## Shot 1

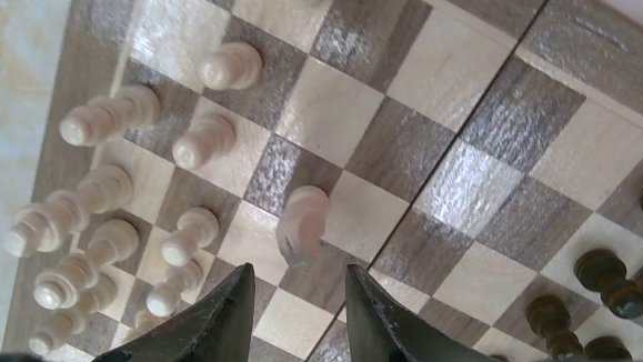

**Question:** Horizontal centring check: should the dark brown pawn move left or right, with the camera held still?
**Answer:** Left

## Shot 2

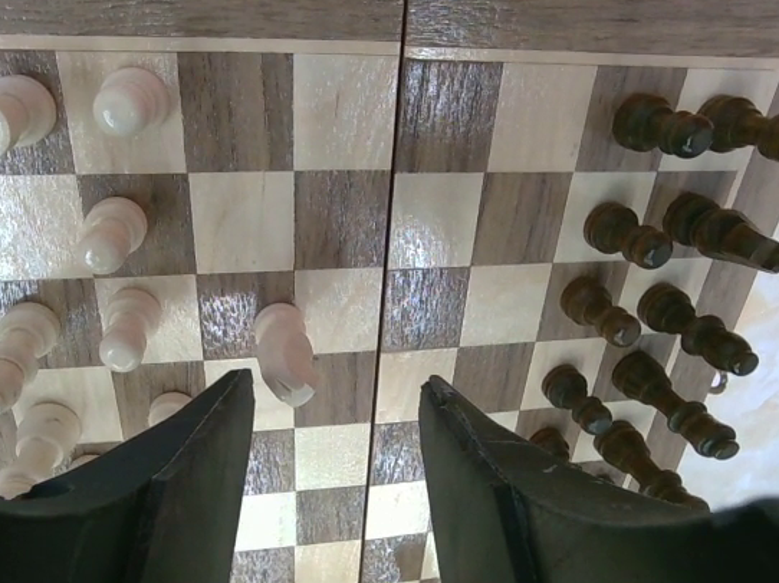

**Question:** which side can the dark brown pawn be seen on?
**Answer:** Right

